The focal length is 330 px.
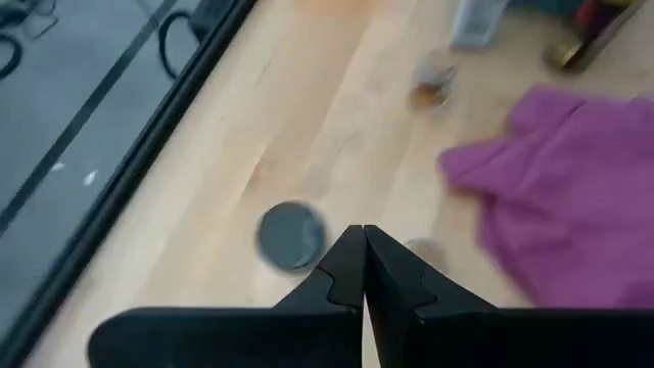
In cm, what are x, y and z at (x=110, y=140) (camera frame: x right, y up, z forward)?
(-93.9, 20.0, 140.7)

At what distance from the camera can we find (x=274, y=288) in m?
0.303

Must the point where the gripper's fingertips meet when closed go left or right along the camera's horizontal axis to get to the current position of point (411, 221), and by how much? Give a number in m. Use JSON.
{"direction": "right", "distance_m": 0.068}

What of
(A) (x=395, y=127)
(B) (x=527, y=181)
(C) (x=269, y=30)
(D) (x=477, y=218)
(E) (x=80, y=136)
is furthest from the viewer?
(E) (x=80, y=136)

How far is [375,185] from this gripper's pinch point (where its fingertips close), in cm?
22.8

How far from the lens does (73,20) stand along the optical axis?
1.706m

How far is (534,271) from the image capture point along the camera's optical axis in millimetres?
271

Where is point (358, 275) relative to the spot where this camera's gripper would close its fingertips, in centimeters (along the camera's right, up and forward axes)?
(-0.4, 0.0, -3.9)

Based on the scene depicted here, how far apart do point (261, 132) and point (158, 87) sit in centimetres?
138.2

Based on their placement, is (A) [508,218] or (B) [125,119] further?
(B) [125,119]

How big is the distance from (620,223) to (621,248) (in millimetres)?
22

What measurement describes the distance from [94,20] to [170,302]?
2.003 metres

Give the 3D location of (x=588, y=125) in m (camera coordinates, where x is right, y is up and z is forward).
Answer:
(0.238, 0.057, 0.302)

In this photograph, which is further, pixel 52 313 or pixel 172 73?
pixel 172 73

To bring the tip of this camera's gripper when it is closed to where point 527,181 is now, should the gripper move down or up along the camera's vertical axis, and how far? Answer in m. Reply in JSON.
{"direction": "up", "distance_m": 0.024}

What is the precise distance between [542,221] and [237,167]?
0.290 metres

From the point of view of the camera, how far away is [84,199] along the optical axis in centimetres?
131.2

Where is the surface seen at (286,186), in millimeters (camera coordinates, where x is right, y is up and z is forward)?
(-44, 1, 341)

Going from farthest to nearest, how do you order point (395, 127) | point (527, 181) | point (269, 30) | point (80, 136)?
point (80, 136) → point (269, 30) → point (395, 127) → point (527, 181)

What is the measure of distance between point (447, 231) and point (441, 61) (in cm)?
20.4

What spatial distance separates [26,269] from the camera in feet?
4.012

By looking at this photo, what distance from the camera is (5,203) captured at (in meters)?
1.332

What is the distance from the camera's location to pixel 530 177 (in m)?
0.287

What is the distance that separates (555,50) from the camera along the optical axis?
0.354m

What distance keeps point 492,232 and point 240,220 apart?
9.33 inches

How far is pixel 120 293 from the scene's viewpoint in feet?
1.018

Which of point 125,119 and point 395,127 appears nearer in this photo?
point 395,127
